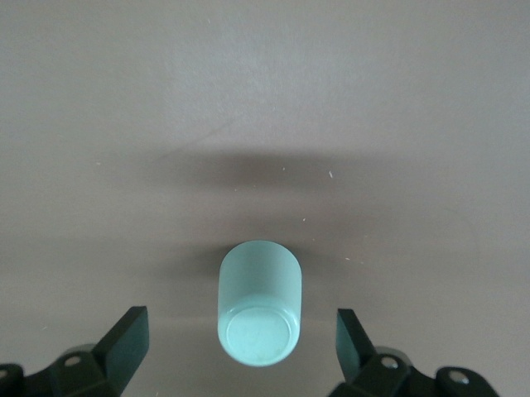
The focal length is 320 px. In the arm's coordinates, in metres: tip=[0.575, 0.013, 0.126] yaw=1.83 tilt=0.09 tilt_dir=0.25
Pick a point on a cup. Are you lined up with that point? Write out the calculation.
Cup: at (259, 298)
Spot straight below the gripper: (253, 237)
Gap right in the picture ≈ 0.006 m
Gap up in the picture ≈ -0.017 m
Picture right, in the arm's axes = (cos(yaw), sin(yaw)) = (cos(1.83), sin(1.83)) = (-0.256, 0.967)
Picture up, in the arm's axes = (-sin(yaw), cos(yaw)) = (-0.967, -0.256)
Move = gap right × picture right + gap up × picture up = 0.006 × (-0.256, 0.967) + (-0.017) × (-0.967, -0.256) = (0.015, 0.010) m
New position = tip + move = (0.575, 0.013) + (0.015, 0.010) = (0.590, 0.023) m
Distance to move = √(0.015² + 0.010²) = 0.018 m
Lined up (within 0.02 m)? 0.018 < 0.02, so yes
